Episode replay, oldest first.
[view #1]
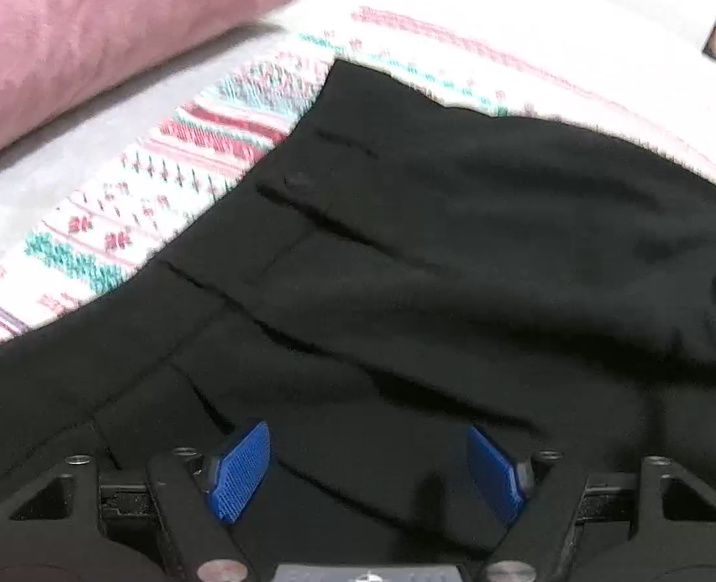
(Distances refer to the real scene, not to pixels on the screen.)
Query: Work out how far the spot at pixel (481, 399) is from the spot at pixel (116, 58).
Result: 299 mm
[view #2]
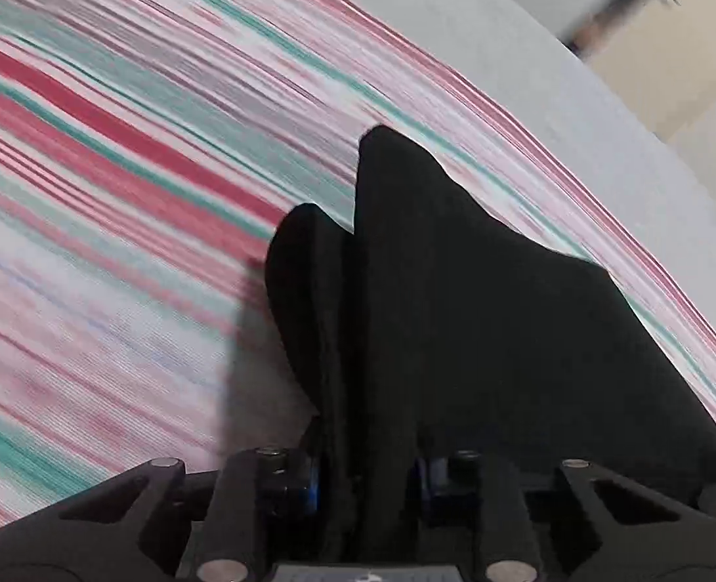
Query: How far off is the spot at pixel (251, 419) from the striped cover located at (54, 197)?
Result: 112 mm
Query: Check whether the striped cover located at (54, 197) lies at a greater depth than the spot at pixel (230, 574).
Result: yes
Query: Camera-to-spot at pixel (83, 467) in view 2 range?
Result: 120 mm
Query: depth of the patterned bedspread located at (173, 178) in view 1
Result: 258 mm
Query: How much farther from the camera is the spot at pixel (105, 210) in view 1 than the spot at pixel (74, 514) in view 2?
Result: 164 mm
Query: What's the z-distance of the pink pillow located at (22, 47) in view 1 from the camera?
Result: 203 mm
